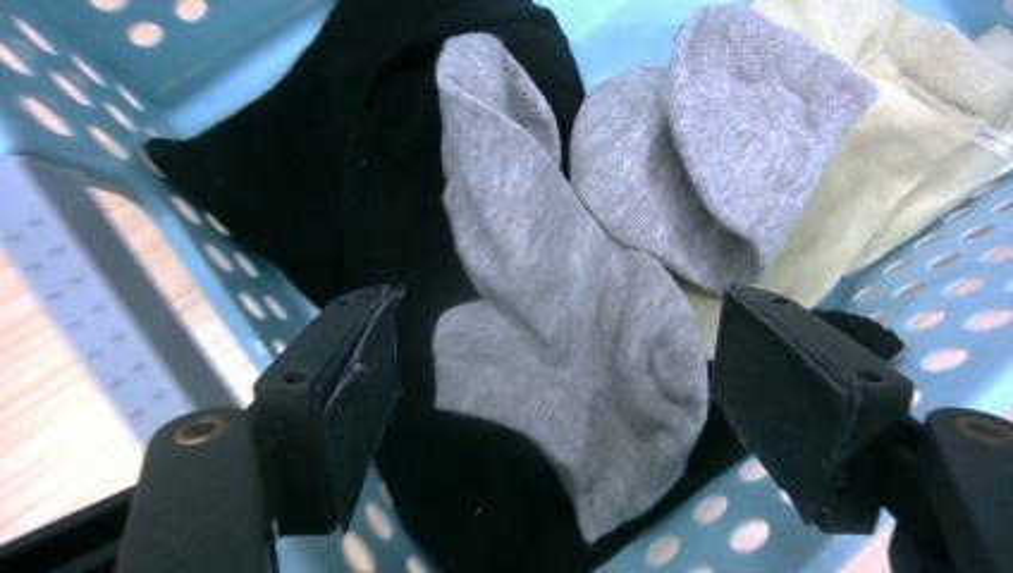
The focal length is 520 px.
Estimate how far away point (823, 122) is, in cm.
15.5
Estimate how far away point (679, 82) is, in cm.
14.2
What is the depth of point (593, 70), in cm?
18.6
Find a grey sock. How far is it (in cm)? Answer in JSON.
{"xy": [751, 111], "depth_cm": 15.9}
